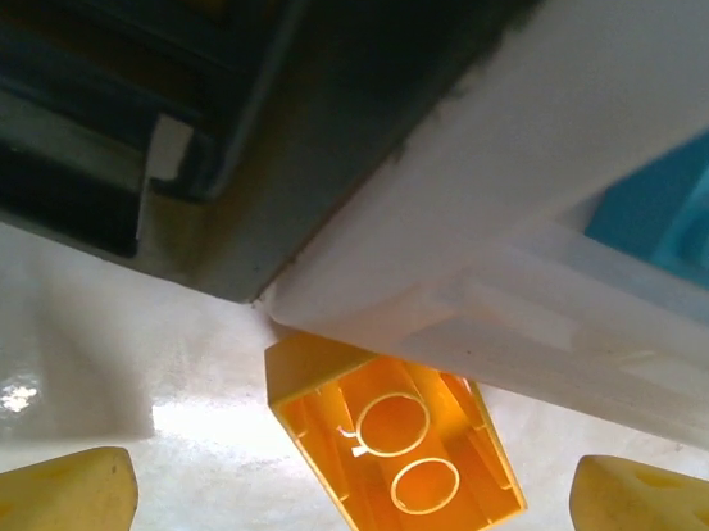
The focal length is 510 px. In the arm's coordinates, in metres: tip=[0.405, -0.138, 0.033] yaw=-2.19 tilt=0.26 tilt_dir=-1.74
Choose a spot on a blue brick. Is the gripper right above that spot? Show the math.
Blue brick: pixel (687, 214)
Where the gripper would land: (354, 477)
Error right in the picture ≈ 0.055 m
Error up in the picture ≈ 0.048 m
Picture right, in the arm's axes = (cos(yaw), sin(yaw)) = (cos(-2.19), sin(-2.19)) = (-0.580, -0.814)
Picture up, in the arm's axes = (-sin(yaw), cos(yaw)) = (0.814, -0.580)
Move = error right × picture right + error up × picture up = 0.055 × (-0.580, -0.814) + 0.048 × (0.814, -0.580) = (0.007, -0.073) m
Target = tip + move = (0.405, -0.138) + (0.007, -0.073) = (0.412, -0.211) m
Distance to move = √(0.007² + (-0.073)²) = 0.073 m
Lined up (within 0.02 m)? 0.073 ≥ 0.02, so no
